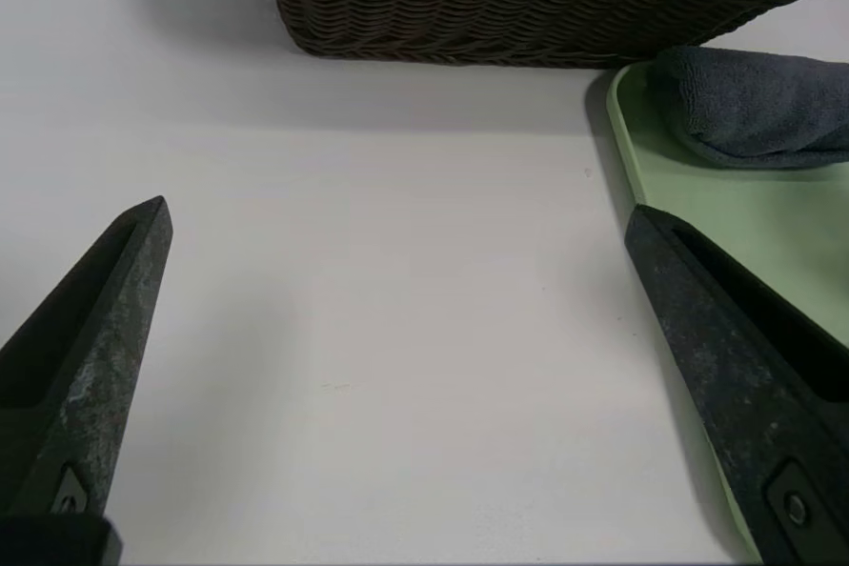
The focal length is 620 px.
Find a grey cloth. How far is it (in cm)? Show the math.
Position in the image: (766, 111)
Endpoints: (777, 168), (788, 56)
Size in pixels = √((788 − 777)² + (168 − 56)²) = 113 px
True size ≈ 5.7 cm
Depth = focal length × true size ÷ size in pixels = 620 × 5.7 ÷ 113 = 31.3 cm
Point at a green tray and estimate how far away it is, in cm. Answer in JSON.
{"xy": [813, 225], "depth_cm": 31.8}
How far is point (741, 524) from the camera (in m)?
0.235
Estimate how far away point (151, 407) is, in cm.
23.6
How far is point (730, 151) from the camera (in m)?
0.314
